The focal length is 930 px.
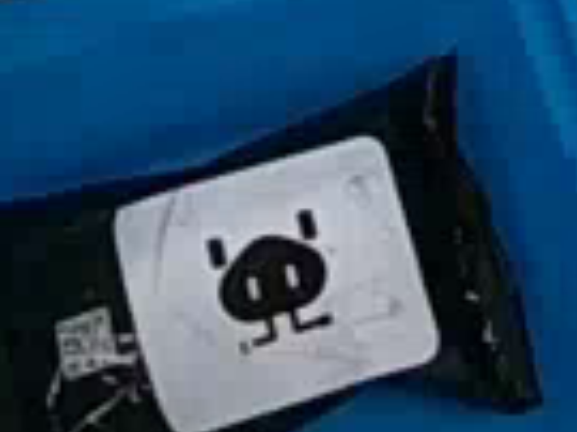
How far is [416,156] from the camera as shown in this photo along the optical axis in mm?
230

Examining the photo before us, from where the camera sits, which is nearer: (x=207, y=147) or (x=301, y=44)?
(x=301, y=44)

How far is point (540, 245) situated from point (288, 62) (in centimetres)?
7.6

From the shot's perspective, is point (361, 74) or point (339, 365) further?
point (361, 74)

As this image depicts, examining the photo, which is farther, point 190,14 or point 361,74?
point 361,74

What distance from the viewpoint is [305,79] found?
240 mm

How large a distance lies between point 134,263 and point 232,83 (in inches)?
1.94

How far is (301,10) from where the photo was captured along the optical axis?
214 mm

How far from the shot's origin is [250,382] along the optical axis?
219mm

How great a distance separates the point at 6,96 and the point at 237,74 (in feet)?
0.165

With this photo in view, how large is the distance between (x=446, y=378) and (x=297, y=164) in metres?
0.062

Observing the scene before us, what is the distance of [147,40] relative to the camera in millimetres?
213

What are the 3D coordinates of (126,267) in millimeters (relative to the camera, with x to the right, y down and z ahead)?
(-36, 12, 232)

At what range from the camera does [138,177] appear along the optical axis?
0.261 meters

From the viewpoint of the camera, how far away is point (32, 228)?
0.247 meters

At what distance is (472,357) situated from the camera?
0.709 feet

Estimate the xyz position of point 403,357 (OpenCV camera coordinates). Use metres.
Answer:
(0.026, 0.032, 0.210)

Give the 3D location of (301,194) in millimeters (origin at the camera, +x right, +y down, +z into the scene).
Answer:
(4, -5, 226)

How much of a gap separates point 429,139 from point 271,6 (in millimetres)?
51

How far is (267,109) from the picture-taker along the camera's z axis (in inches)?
9.80

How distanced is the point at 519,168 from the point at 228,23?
0.074m
